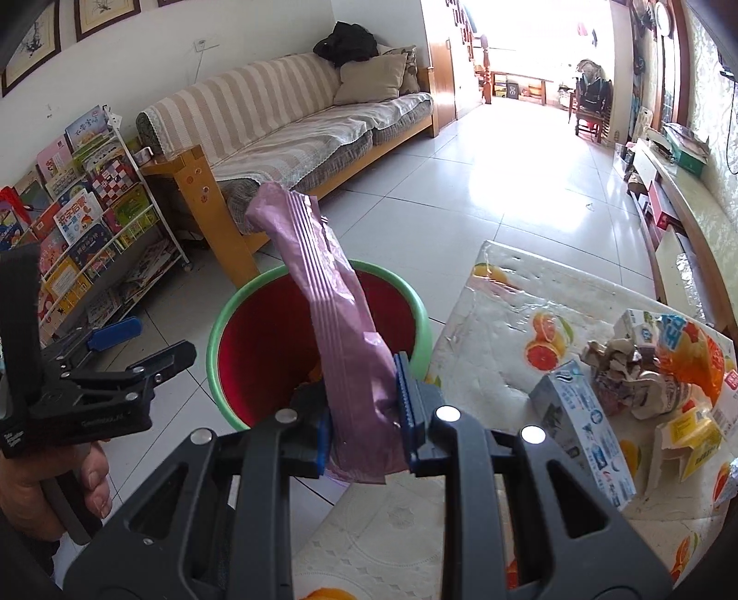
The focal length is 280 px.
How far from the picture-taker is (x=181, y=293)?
1117 mm

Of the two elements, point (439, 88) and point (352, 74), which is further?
point (439, 88)

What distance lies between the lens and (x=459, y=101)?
2.262 m

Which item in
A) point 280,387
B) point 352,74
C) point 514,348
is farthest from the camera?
point 352,74

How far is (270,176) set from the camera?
91.1 cm

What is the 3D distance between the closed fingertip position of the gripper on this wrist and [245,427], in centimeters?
16.7

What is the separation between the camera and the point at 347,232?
3.957 ft

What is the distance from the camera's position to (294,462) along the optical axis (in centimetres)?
6.2

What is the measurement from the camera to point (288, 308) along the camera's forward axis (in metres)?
0.383

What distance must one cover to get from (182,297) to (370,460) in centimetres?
132.0

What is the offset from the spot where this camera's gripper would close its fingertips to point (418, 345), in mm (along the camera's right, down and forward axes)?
(43, 12, 112)

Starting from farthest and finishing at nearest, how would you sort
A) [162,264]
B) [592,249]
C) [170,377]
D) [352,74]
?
[352,74]
[162,264]
[592,249]
[170,377]

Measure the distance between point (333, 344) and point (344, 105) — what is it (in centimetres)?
195.0

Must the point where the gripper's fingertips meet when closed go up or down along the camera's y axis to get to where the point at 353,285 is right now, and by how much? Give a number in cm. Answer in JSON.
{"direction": "up", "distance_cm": 3.8}

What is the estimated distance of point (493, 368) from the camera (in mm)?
252

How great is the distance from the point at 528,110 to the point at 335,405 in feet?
13.359

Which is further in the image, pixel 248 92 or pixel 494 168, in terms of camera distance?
pixel 494 168

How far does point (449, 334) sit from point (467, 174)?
57.17 inches

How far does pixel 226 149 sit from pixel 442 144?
146.4cm

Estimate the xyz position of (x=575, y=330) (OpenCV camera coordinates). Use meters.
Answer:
(0.238, 0.047, 0.257)

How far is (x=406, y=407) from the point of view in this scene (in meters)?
0.079

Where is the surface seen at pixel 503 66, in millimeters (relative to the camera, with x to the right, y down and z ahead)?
(2064, -3360, 2902)

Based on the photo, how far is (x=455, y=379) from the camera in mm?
252

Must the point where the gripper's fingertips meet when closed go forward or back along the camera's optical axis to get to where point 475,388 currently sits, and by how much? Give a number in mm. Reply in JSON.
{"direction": "forward", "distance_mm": 113}

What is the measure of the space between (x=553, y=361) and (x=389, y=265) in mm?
806

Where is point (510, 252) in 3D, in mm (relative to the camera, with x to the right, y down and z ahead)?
(199, -51, 356)

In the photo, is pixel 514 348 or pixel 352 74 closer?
pixel 514 348
